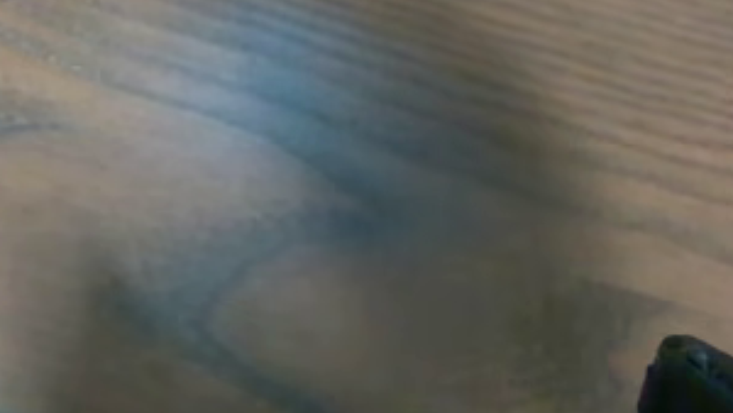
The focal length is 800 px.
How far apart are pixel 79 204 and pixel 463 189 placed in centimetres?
9.4

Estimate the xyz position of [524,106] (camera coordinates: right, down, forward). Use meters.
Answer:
(0.041, -0.027, 0.218)

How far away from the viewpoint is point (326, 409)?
178 mm

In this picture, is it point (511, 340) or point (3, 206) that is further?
point (511, 340)

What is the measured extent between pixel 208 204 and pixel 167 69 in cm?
3.6

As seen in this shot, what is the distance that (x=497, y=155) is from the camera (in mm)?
211

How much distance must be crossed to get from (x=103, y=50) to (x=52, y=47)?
0.040 feet

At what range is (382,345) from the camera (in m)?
0.186

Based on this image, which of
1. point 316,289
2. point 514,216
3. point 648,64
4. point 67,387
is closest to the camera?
point 67,387

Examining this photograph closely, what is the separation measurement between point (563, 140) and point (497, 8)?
41 millimetres

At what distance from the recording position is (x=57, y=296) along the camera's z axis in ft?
0.544

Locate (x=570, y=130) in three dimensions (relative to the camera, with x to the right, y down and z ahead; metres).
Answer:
(0.054, -0.021, 0.220)

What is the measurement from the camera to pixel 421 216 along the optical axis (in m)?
0.199

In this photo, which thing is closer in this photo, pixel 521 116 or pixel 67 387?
pixel 67 387

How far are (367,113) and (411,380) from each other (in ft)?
0.212

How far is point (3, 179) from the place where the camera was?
0.169m

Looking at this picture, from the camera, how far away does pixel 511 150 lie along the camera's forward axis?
21.3cm

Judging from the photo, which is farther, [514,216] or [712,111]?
[712,111]

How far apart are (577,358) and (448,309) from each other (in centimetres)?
3.3

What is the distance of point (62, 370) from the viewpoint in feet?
0.533

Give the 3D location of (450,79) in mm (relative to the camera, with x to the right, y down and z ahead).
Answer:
(22, -34, 213)

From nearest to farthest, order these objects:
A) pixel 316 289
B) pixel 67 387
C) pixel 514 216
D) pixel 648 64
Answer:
pixel 67 387 < pixel 316 289 < pixel 514 216 < pixel 648 64

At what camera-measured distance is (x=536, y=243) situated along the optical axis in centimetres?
20.7
